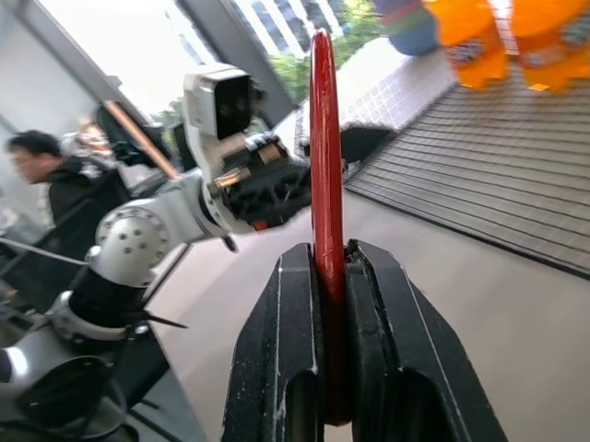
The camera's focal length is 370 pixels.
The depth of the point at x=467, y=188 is 31.5cm.
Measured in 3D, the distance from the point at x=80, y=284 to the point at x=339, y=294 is 30.3cm.
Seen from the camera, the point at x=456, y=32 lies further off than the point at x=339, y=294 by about 31.4cm.
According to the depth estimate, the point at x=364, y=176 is 42.6cm from the camera.
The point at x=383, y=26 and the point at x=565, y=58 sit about 38.3cm from each other.
